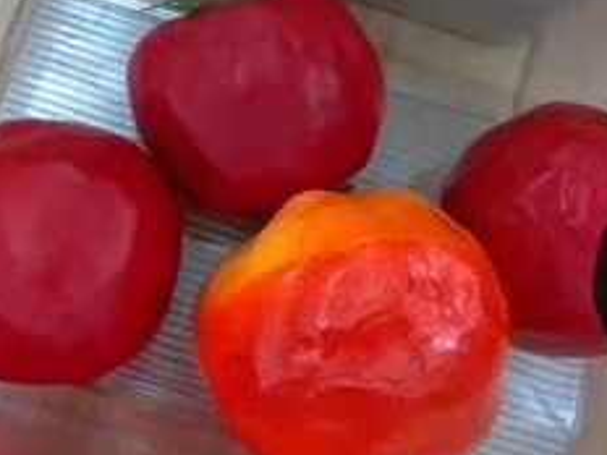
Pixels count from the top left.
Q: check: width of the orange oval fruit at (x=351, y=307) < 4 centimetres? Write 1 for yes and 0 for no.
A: 0
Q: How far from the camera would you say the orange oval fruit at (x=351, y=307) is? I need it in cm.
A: ~18.4 centimetres
